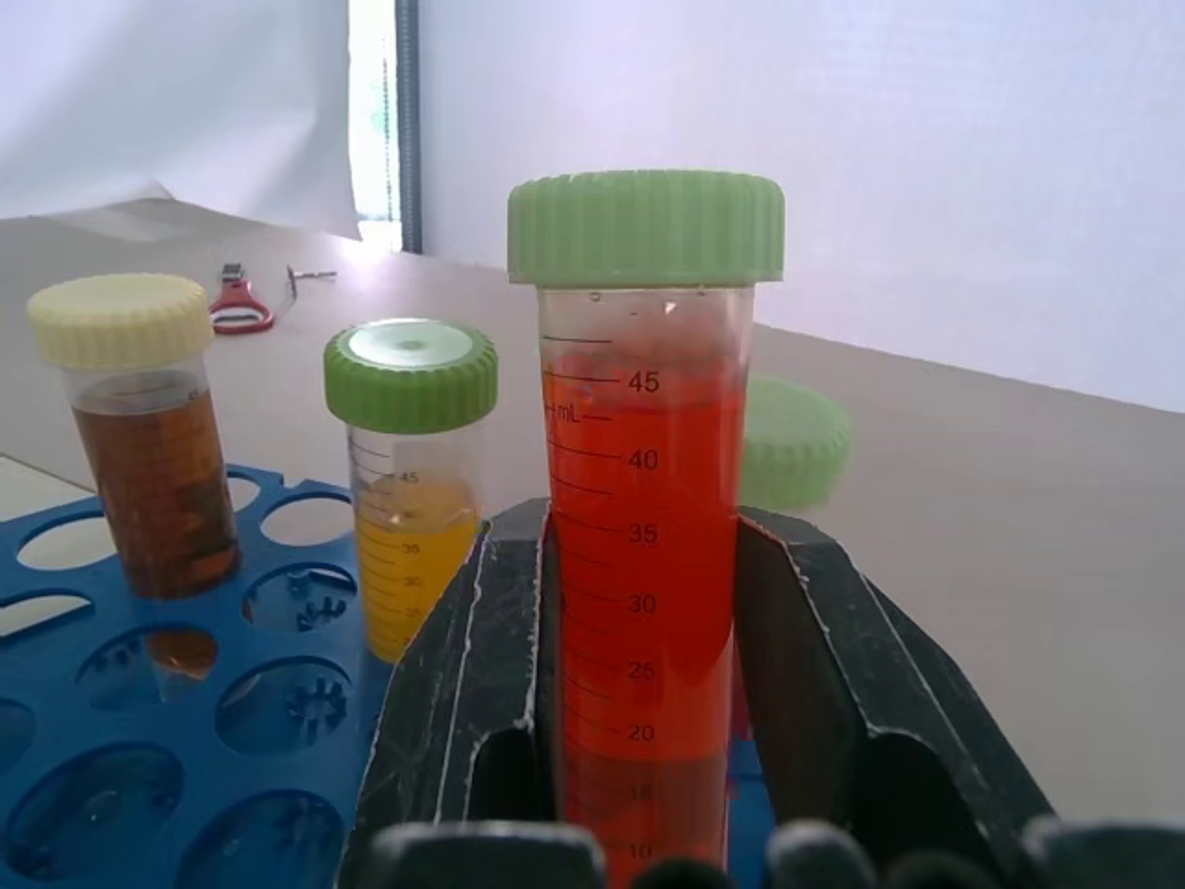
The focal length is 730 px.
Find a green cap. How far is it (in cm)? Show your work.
Location: (400, 375)
Opposite edges: (324, 375), (497, 375)
Span in pixels = 497 - 324 = 173 px
Physical span ≈ 3.4 cm
Distance = focal length · physical span / span in pixels = 730 · 3.4 / 173 = 14.3 cm
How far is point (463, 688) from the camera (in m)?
0.06
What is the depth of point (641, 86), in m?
0.79
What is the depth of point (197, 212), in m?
0.77
